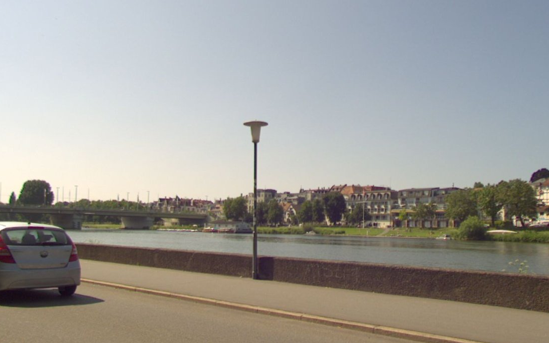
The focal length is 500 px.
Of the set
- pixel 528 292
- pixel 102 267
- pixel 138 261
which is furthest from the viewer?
pixel 138 261

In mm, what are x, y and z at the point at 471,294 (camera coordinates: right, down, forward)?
(3635, 2202, 9071)

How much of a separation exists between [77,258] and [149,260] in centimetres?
712

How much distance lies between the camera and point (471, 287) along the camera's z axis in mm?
9076

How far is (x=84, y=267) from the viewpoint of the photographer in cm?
876

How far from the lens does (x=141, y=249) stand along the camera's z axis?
16383mm

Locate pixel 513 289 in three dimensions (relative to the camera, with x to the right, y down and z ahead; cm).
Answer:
(417, 200, 859)

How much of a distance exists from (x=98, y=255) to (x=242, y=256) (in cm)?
488

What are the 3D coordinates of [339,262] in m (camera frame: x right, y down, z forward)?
(1.46, 1.99, 11.10)

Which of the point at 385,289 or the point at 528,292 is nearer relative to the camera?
the point at 528,292

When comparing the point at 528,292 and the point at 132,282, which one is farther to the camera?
the point at 132,282

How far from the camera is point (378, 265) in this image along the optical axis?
1064 centimetres

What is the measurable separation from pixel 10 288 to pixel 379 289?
22.7ft

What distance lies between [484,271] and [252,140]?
631 cm

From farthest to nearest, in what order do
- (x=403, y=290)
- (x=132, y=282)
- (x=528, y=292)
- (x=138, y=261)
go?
(x=138, y=261), (x=132, y=282), (x=403, y=290), (x=528, y=292)

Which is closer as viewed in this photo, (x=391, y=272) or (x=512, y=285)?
(x=512, y=285)

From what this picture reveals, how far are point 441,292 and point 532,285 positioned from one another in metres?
1.61

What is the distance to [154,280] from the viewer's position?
12.6 m

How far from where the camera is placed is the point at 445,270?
9.52 m

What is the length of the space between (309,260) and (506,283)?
4.68 m

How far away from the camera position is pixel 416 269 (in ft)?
32.3

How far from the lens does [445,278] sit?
30.9ft

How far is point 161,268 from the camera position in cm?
1528
